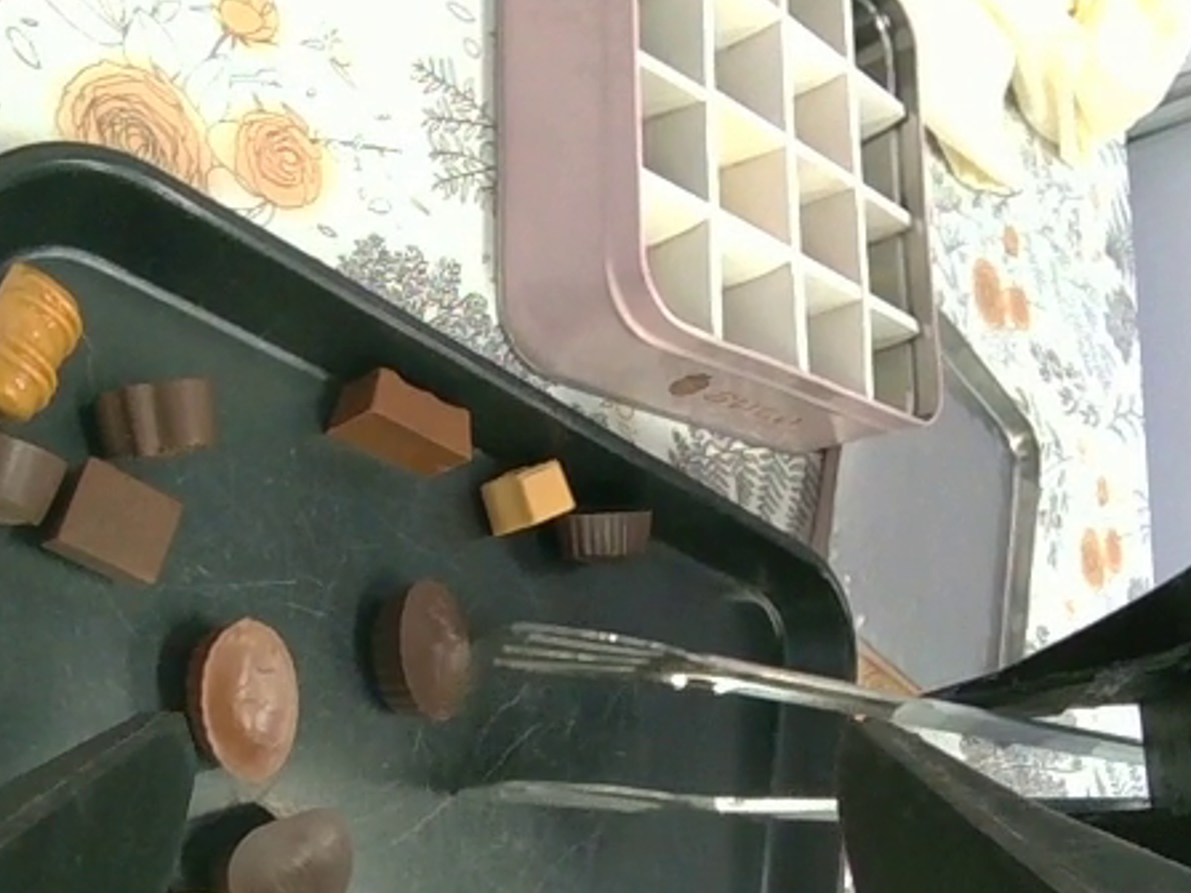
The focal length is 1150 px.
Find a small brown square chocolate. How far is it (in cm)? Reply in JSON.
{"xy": [113, 531], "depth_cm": 24.4}
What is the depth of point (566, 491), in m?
0.34
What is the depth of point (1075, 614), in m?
0.67
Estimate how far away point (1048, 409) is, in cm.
67.1
